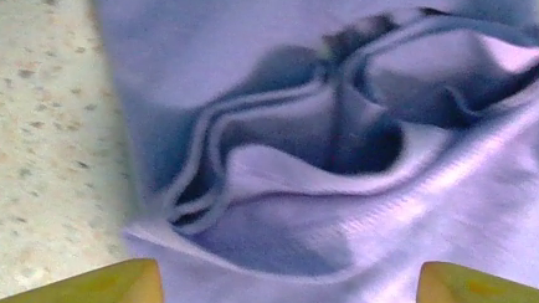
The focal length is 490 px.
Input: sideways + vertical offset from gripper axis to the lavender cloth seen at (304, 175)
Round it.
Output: right: 1 centimetre, down: 2 centimetres
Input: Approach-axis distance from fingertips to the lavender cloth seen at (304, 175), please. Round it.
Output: 7 centimetres
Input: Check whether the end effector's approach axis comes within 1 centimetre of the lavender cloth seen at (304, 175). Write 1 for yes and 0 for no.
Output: 0
